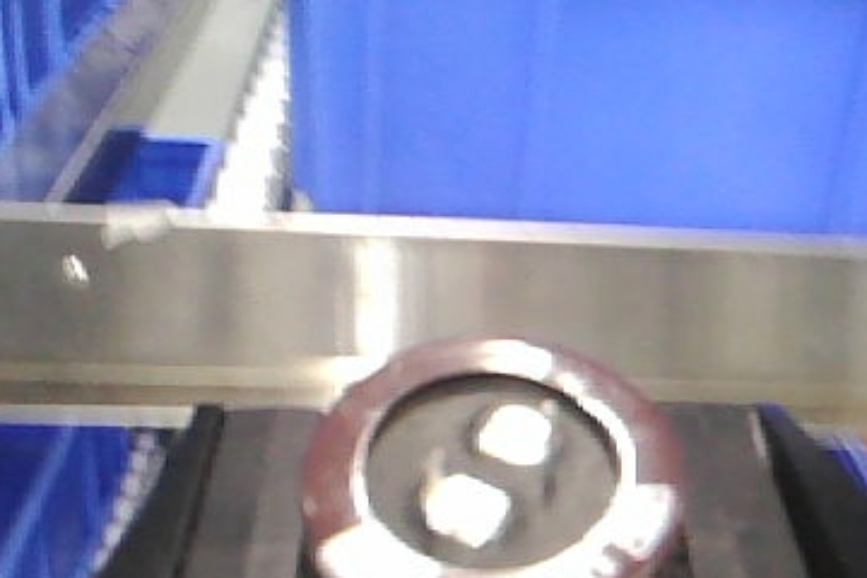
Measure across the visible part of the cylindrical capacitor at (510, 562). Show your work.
Real size ≈ 2.5 cm
Endpoints: (316, 562), (668, 562)
Apparent size = 668 - 316 = 352 px
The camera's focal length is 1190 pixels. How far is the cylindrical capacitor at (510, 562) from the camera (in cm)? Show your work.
Depth = focal length × real size / apparent size = 1190 × 2.5 / 352 = 8.5 cm
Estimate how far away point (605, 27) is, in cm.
48.3
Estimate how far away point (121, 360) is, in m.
0.50
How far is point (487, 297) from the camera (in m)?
0.49
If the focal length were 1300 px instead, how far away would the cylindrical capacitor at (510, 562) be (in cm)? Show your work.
Depth = focal length × real size / apparent size = 1300 × 2.5 / 352 = 9.2 cm
